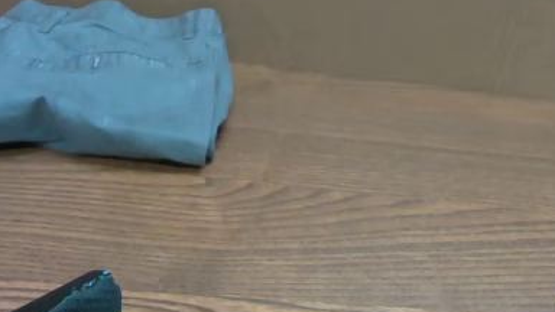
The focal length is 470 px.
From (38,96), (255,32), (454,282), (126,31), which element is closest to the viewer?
(454,282)

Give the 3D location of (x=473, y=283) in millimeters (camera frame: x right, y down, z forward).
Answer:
(137, 90, 316)

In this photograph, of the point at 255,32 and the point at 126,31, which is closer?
the point at 126,31

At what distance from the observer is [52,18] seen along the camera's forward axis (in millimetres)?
555

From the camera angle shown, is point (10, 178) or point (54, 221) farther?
point (10, 178)

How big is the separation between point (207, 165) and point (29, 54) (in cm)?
22.2

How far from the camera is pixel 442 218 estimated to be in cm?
37.3

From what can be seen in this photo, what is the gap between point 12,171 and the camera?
1.317 feet

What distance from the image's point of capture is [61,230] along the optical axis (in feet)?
1.145

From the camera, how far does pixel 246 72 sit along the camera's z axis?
588 millimetres

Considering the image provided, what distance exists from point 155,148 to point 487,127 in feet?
1.174

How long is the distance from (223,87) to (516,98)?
1.259 feet

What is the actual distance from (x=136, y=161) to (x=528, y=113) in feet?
1.482

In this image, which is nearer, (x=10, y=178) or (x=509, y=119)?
(x=10, y=178)

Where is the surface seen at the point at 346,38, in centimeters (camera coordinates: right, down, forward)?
(8.7, -14.8, 57.6)

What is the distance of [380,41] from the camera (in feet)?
1.880

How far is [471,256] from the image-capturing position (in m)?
0.339

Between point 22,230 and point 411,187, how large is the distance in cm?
29.7

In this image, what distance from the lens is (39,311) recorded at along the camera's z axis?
0.081m

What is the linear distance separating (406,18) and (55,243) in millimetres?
434

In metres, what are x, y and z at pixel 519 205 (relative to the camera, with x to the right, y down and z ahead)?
(0.214, 0.045, 0.392)

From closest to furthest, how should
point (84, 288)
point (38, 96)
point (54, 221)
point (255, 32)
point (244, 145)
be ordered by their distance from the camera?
point (84, 288), point (54, 221), point (38, 96), point (244, 145), point (255, 32)

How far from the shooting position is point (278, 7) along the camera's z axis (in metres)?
0.565
